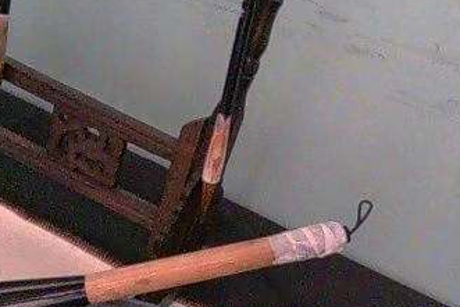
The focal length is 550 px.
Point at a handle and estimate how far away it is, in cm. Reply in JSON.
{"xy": [316, 241], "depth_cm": 24.2}
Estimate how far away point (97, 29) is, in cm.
47.1
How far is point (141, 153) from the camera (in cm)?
49.7
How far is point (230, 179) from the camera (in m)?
0.486
